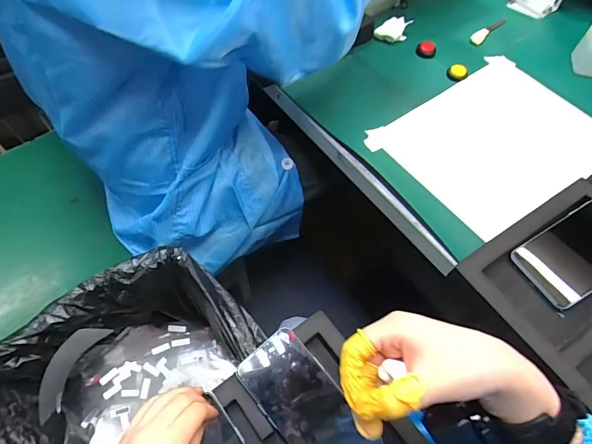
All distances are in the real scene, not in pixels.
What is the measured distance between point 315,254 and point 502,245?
0.716 m

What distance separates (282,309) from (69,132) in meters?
0.805

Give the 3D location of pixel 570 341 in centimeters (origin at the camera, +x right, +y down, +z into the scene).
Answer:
(27.9, 12.2, 39.5)

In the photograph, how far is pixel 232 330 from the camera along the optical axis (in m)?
0.519

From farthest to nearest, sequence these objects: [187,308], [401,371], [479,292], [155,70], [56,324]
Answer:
[187,308] → [56,324] → [155,70] → [479,292] → [401,371]

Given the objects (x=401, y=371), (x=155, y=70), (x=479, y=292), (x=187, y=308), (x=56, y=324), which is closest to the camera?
(x=401, y=371)

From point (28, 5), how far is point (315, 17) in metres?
0.276

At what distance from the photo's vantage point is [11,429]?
19.01 inches

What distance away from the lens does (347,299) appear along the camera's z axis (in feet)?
3.629

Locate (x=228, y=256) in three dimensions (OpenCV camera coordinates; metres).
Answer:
(-0.123, 0.063, 0.713)

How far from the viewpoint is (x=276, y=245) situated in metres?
1.145

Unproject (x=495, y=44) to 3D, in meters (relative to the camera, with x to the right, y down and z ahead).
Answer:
(0.349, -0.312, 0.680)

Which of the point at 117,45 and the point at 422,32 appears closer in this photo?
the point at 117,45

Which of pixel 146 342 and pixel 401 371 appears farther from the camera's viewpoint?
pixel 146 342

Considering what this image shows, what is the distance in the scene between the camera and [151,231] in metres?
0.592

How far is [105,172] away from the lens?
57.0 cm

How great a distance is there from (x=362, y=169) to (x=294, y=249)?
0.635m

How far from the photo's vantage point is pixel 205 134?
0.520 m

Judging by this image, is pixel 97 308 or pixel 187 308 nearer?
pixel 97 308

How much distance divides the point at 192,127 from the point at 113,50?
0.488 ft

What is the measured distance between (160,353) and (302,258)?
1.746ft

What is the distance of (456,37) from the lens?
2.228ft

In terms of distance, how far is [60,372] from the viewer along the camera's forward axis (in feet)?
2.015
